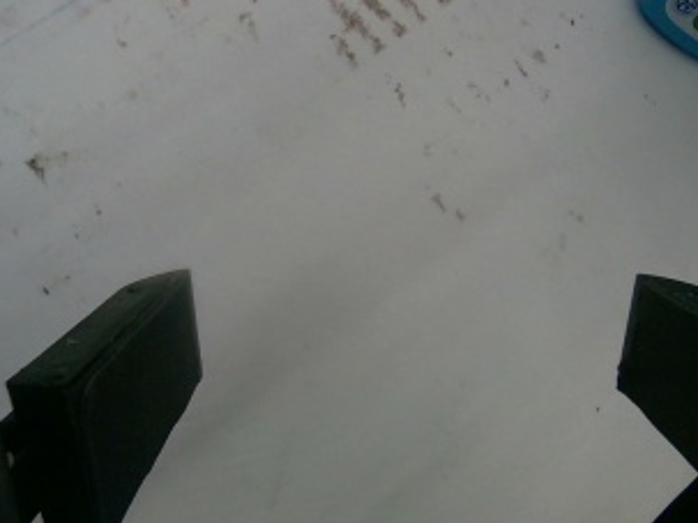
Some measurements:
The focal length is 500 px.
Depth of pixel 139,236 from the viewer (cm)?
It's roughly 17.7cm from the lens.

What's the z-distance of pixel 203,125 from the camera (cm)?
18.2cm, roughly.

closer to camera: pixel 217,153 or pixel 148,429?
Pretty sure it's pixel 148,429.

